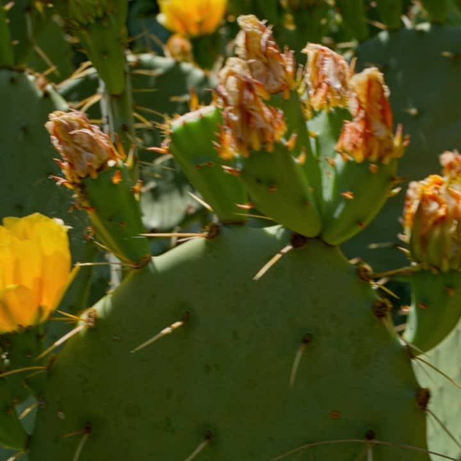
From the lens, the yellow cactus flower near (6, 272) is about 58.7 cm away.
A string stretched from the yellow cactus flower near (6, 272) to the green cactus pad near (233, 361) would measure 11.8 cm.
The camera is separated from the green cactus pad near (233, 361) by 60.1 cm.
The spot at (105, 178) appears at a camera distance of 60.4 cm.
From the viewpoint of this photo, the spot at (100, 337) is 61.6 cm away.
